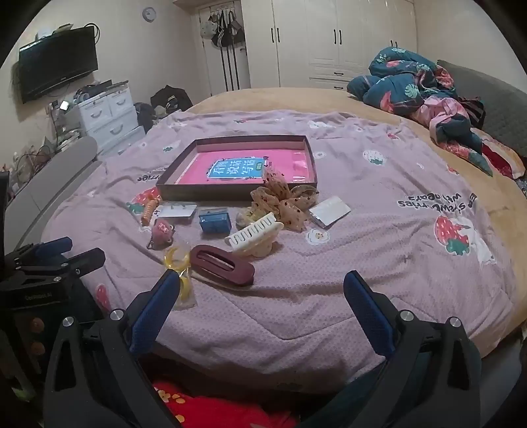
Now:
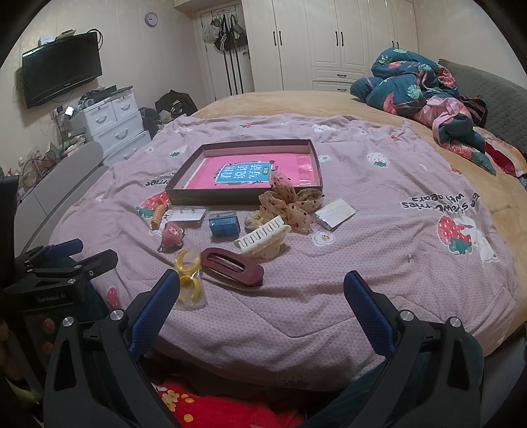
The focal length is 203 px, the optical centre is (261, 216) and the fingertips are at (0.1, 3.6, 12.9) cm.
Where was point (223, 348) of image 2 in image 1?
[212, 349]
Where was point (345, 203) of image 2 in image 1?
[340, 201]
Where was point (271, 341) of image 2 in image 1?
[262, 343]
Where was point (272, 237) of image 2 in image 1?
[263, 235]
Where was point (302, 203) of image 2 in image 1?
[295, 200]
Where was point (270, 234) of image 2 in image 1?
[262, 232]
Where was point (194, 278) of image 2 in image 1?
[183, 276]
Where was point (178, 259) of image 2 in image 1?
[167, 257]
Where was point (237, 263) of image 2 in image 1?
[228, 261]
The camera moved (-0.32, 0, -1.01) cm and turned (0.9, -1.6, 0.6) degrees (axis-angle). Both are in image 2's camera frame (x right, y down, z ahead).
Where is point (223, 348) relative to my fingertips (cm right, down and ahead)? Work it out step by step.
Match in image 1: (212, 349)
Lens distortion: too large to triangulate
Depth by eye ≈ 19.6 cm
Right of the camera ≈ -4.5 cm
Down from the camera ≈ 15.3 cm
From the fingertips = (right, down, depth) − fingertips = (-4.5, 15.3, 19.6) − (0.1, 3.6, 12.9) = (-4.6, 11.7, 6.7) cm
Between the fingers? no
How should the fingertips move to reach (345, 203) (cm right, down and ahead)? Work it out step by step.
Match in image 1: (340, 201)
Lens distortion: small
Without the rotation = (340, 201) rotated by (-0.9, 1.6, -0.6) degrees = (346, 203)
Disparity in x = 346 − 345 = 1 px, too small to triangulate
Depth by eye ≈ 33.4 cm
Right of the camera ≈ 14.6 cm
Down from the camera ≈ -2.3 cm
From the fingertips = (right, down, depth) − fingertips = (14.6, -2.3, 33.4) − (0.1, 3.6, 12.9) = (14.5, -5.9, 20.5) cm
Between the fingers? no
